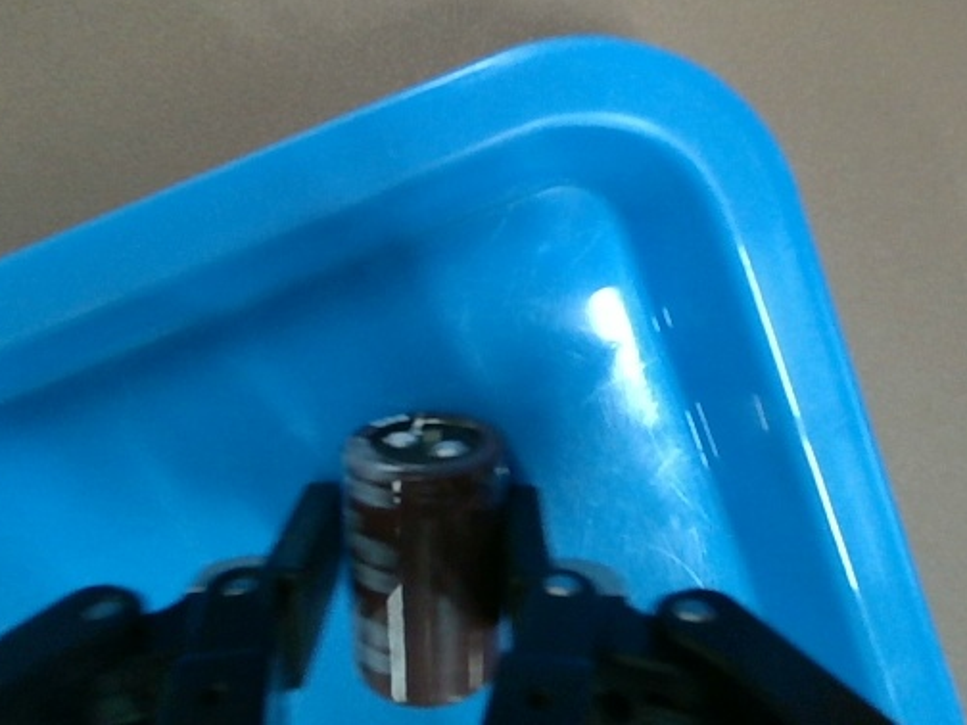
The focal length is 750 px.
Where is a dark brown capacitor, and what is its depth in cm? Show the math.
Position in the image: (426, 486)
Edge pixels: (350, 560), (499, 560)
Size in pixels = 499 - 350 = 149 px
Real size ~ 2.7 cm
Depth = focal length * real size / size in pixels = 750 * 2.7 / 149 = 13.6 cm
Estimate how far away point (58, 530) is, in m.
0.15
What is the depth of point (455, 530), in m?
0.13
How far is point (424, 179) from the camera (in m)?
0.11
